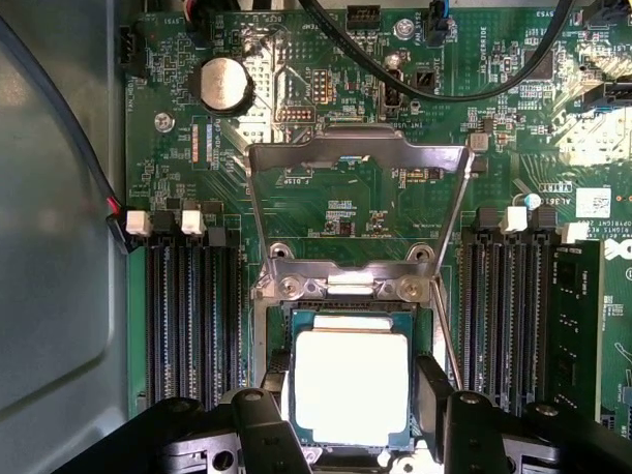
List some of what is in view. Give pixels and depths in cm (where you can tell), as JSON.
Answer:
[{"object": "motherboard", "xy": [340, 213], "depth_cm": 16.0}, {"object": "cpu", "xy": [352, 382], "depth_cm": 15.3}, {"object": "dark socket", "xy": [270, 342], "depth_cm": 16.2}, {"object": "metal load plate", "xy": [362, 155]}]

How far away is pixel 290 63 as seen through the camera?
16.0 cm

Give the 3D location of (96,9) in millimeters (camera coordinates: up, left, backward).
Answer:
(82, 79, -147)

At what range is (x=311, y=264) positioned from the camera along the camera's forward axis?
15.3 centimetres

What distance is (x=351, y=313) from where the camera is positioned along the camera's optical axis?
0.507ft

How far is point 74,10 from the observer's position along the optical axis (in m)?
0.135

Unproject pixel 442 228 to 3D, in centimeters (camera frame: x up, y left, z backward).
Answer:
(0.3, -4.5, -14.5)

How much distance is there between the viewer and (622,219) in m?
0.156

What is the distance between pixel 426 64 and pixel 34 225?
0.146 meters

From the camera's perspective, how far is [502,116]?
0.157 m

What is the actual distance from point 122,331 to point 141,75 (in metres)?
0.102

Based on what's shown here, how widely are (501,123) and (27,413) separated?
0.610 feet

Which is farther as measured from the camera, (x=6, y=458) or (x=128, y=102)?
(x=128, y=102)

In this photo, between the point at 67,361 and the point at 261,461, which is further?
the point at 67,361

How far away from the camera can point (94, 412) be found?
14.8cm

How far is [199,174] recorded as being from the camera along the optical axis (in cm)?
16.3

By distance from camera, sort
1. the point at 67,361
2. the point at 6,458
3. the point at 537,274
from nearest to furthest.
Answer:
the point at 6,458, the point at 67,361, the point at 537,274

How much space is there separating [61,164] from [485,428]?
0.463 feet
